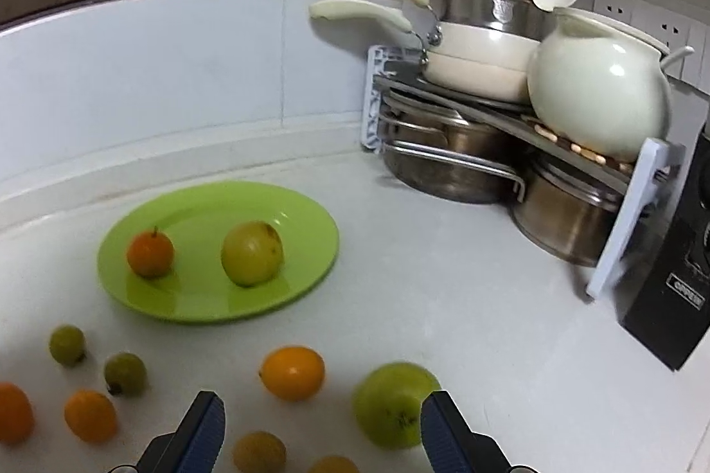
Q1. How wide do my fingers need to spread to hold the yellow-green fruit at 251,252 in metres? Round it.
A1. 0.05m

Q2. What gripper opening do I need for the orange citrus at 293,373 in metres? Round it.
A2. 0.04m

Q3. For this photo, is the green plate at 311,222 or the yellow-green fruit at 251,252 closer to the camera?
A3. the yellow-green fruit

Q4. Could you work out the distance between the white teapot at 600,87 and the green plate at 311,222 in metres? Round it.
A4. 0.30m

Q5. hey which is further back, the green apple at 391,405 or the white teapot at 600,87
A5. the white teapot

